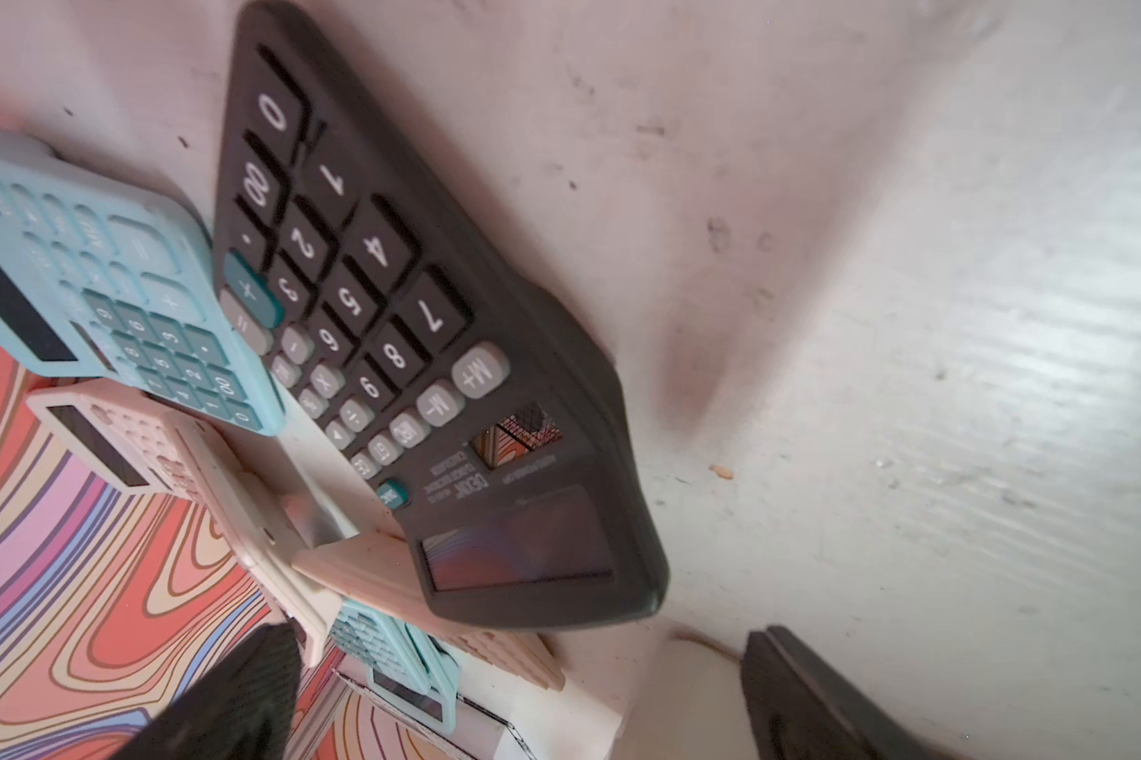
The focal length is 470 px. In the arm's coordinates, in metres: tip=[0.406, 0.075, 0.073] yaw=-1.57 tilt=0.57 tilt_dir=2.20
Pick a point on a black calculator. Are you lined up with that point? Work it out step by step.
Black calculator: pixel (448, 374)
Where the gripper would land: (590, 529)
Error right in the image ≈ -0.045 m
Error up in the image ≈ 0.021 m
Image right, in the arm's axes = (cos(yaw), sin(yaw)) = (cos(-1.57), sin(-1.57)) = (0.001, -1.000)
Image up, in the arm's axes = (-sin(yaw), cos(yaw)) = (1.000, 0.001)
Move = error right * image right + error up * image up = -0.045 * (0.001, -1.000) + 0.021 * (1.000, 0.001) = (0.021, 0.045) m
Target = tip + move = (0.406, 0.075) + (0.021, 0.045) = (0.427, 0.120) m
Length of the move = sqrt(0.021^2 + 0.045^2) = 0.050 m
Lined up (within 0.02 m)? 0.050 >= 0.02, so no
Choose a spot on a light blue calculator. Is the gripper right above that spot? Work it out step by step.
Light blue calculator: pixel (70, 259)
Where the gripper would land: (590, 529)
Error right in the image ≈ -0.228 m
Error up in the image ≈ 0.006 m
Image right, in the arm's axes = (cos(yaw), sin(yaw)) = (cos(-1.57), sin(-1.57)) = (0.001, -1.000)
Image up, in the arm's axes = (-sin(yaw), cos(yaw)) = (1.000, 0.001)
Move = error right * image right + error up * image up = -0.228 * (0.001, -1.000) + 0.006 * (1.000, 0.001) = (0.006, 0.228) m
Target = tip + move = (0.406, 0.075) + (0.006, 0.228) = (0.412, 0.303) m
Length of the move = sqrt(0.006^2 + 0.228^2) = 0.228 m
Lined up (within 0.02 m)? 0.228 >= 0.02, so no
